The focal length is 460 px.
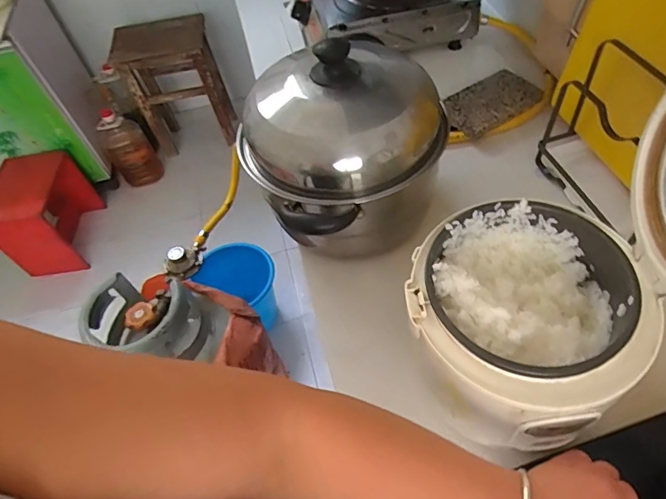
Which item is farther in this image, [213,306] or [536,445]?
[213,306]

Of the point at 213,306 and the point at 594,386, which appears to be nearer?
the point at 594,386

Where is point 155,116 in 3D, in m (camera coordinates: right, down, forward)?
(-0.744, -0.561, 2.040)

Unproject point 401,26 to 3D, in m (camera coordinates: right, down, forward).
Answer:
(0.145, -0.464, 0.958)

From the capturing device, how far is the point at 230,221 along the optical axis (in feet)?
5.49

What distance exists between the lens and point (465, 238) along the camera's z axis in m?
0.52

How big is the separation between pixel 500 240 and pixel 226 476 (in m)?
0.40

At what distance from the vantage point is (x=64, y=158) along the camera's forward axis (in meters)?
1.81

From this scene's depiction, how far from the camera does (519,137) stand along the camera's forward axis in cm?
87.7

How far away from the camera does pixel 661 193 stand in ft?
1.44

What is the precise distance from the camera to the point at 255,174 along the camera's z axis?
2.113 ft

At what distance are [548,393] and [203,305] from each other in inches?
32.64

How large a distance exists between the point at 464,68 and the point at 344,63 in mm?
551

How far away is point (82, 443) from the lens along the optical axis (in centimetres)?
23.1

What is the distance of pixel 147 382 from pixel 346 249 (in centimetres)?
41.4

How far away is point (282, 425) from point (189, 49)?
1.80 metres

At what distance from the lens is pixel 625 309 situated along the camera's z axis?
43.1 cm

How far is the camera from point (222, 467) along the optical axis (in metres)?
0.28

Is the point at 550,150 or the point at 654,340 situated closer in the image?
the point at 654,340

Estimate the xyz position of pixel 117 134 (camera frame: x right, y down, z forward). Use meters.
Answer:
(-0.818, -0.441, 1.858)

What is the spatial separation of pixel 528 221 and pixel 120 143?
68.12 inches

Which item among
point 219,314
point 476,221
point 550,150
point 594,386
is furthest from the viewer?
point 219,314

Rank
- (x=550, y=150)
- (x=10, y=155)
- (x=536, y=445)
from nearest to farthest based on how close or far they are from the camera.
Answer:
(x=536, y=445)
(x=550, y=150)
(x=10, y=155)
